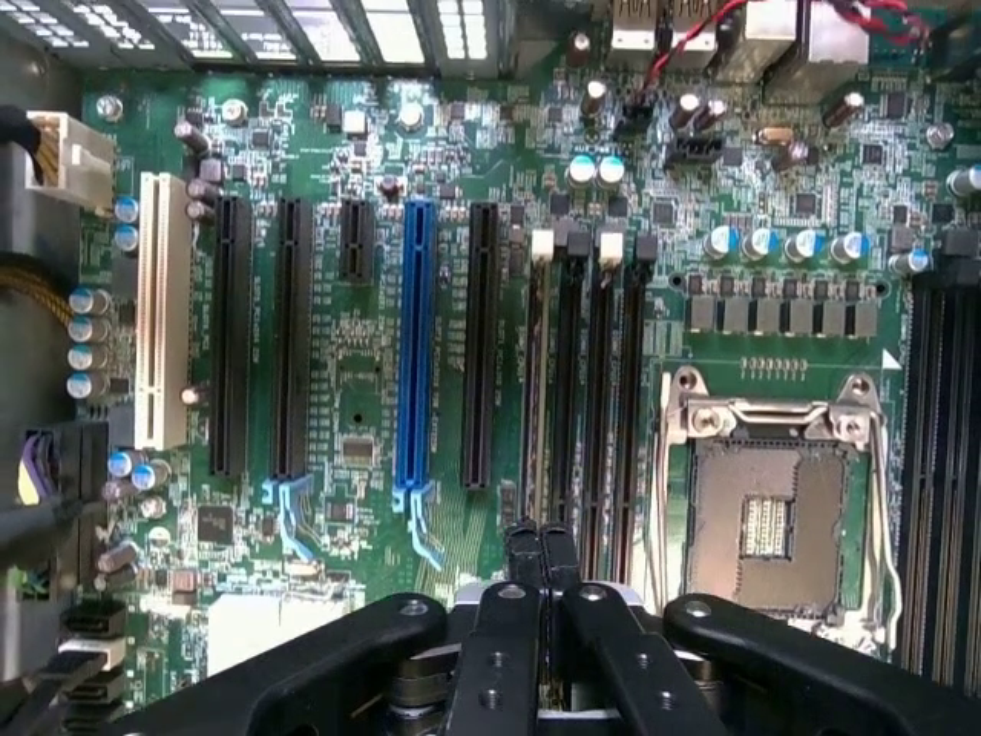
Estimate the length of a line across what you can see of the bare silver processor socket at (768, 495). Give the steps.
Real span: about 7.7 cm
Edge pixels: (653, 479), (888, 513)
Span in pixels = sqrt((888 - 653)^2 + (513 - 479)^2) = 237 px
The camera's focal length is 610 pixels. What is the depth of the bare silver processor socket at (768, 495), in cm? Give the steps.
Depth = focal length * real span / span in pixels = 610 * 7.7 / 237 = 19.8 cm
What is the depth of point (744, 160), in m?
0.20
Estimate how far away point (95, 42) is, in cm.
18.2
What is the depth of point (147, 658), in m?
0.20
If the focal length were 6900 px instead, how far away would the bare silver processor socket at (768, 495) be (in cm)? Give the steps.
Depth = focal length * real span / span in pixels = 6900 * 7.7 / 237 = 224.2 cm
